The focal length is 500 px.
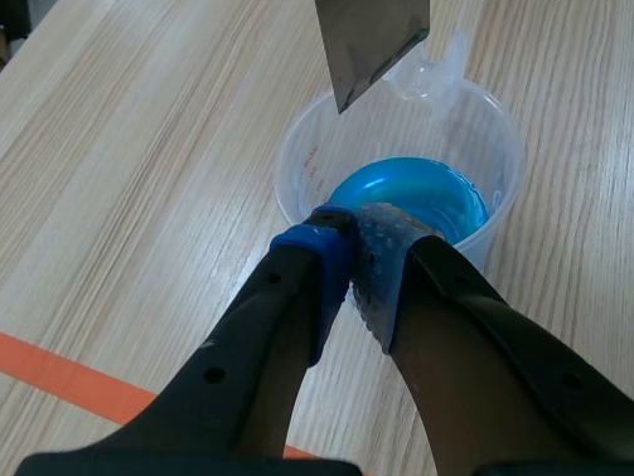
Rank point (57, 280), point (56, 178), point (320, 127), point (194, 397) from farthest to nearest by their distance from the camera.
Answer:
1. point (56, 178)
2. point (57, 280)
3. point (320, 127)
4. point (194, 397)

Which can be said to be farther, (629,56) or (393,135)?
(629,56)

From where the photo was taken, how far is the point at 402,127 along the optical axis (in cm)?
23.7

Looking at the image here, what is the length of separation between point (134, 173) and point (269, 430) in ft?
0.951

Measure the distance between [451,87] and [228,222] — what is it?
152 millimetres

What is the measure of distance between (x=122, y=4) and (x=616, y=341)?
461 millimetres

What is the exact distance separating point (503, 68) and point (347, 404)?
22.4cm

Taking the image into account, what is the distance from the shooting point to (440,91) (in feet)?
0.685

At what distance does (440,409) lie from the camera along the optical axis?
3.82 inches

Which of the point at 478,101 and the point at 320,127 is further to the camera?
the point at 320,127

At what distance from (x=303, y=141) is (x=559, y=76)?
0.600 feet

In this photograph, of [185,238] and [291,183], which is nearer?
[291,183]

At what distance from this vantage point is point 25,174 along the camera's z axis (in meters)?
0.357

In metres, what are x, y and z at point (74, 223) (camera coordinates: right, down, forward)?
(-0.160, -0.010, 0.322)

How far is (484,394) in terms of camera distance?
8.0cm

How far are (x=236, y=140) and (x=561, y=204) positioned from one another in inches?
7.83

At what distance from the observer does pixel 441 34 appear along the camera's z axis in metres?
0.335

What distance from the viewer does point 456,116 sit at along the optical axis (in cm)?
21.1

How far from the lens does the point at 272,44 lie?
367 mm

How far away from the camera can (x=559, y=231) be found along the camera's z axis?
0.250 metres

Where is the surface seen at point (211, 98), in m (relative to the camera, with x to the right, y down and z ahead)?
(-0.076, -0.100, 0.353)

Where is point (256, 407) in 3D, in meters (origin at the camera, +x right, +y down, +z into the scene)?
(-0.008, 0.023, 0.069)

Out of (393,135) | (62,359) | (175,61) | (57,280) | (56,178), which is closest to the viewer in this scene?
(393,135)
